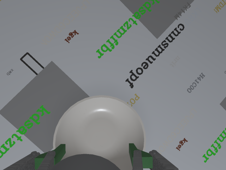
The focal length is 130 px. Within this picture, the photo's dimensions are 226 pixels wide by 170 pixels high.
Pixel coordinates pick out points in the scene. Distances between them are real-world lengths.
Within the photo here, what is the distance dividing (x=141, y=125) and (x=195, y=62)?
160mm

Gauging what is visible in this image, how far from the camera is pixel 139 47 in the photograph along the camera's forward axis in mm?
240

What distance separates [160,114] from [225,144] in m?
0.14

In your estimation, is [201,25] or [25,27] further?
[201,25]

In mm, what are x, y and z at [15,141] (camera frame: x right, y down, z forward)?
(-154, 89, 213)

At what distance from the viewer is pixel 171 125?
24.4 centimetres

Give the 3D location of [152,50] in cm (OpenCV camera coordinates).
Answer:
(7.1, -6.1, 24.3)

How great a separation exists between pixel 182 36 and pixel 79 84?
0.21 meters

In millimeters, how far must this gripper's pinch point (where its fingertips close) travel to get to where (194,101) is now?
202

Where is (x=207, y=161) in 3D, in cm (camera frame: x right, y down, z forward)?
(17.6, 14.1, 25.1)

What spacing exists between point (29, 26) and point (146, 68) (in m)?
0.21

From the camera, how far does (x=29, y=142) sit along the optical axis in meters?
0.22

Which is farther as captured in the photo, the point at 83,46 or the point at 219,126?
the point at 219,126

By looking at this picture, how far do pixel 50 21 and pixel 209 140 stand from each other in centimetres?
35.4

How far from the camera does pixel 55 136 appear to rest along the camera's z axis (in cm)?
18.6

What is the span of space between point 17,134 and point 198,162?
1.046ft

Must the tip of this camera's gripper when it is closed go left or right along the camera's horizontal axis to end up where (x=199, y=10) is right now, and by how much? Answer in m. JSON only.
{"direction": "right", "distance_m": 0.181}

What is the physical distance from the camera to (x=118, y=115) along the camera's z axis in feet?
0.74

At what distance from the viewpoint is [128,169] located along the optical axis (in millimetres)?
203

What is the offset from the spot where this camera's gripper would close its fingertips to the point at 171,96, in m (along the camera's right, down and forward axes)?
(0.122, -0.046, 0.101)

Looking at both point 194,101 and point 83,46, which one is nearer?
point 83,46

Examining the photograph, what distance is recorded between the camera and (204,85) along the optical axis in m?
0.25

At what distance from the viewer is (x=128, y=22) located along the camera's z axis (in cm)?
23.8

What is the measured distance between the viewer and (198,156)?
24.9cm
